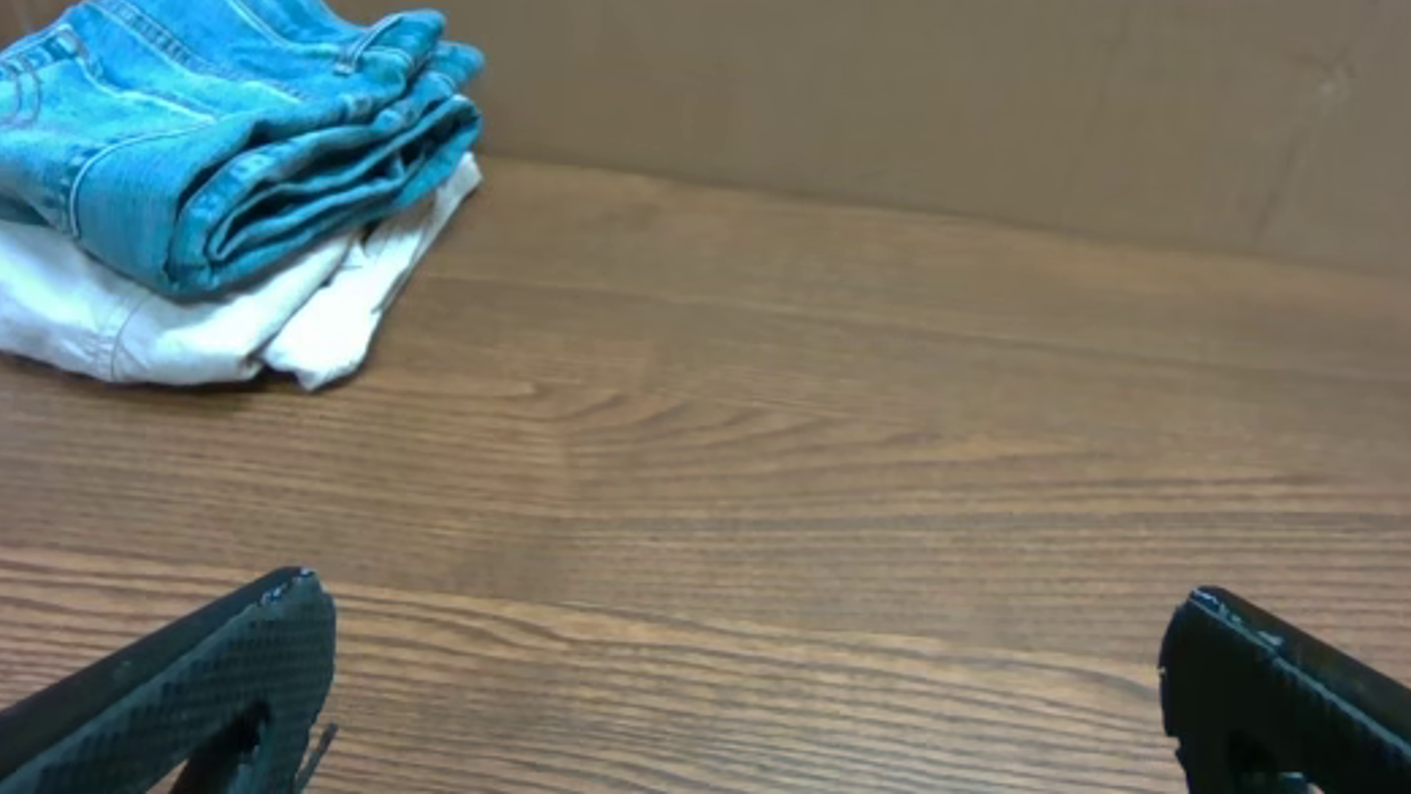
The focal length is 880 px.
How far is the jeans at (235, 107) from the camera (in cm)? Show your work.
Physical size: about 20.6 cm
Opposite edges: (0, 217), (437, 14)
Apparent size = sqrt((437 - 0)^2 + (217 - 14)^2) = 482 px
Depth = focal length * physical size / apparent size = 880 * 20.6 / 482 = 37.6 cm
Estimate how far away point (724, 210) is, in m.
0.591
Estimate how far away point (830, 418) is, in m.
0.409
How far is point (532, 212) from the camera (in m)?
0.550
